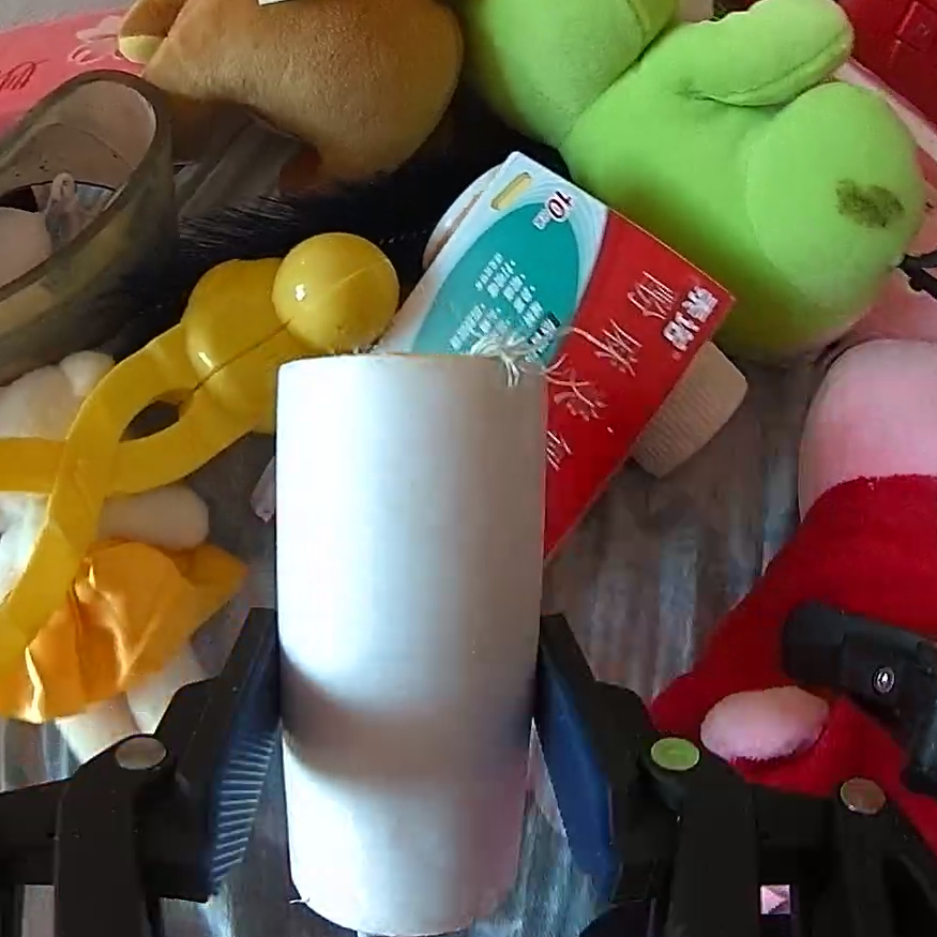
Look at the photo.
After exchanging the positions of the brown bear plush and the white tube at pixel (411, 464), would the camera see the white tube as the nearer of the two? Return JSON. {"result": "no"}
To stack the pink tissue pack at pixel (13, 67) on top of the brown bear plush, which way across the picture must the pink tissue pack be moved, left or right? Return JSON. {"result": "right"}
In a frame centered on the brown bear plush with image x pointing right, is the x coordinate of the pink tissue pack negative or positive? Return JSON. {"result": "negative"}
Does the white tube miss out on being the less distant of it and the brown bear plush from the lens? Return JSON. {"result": "no"}
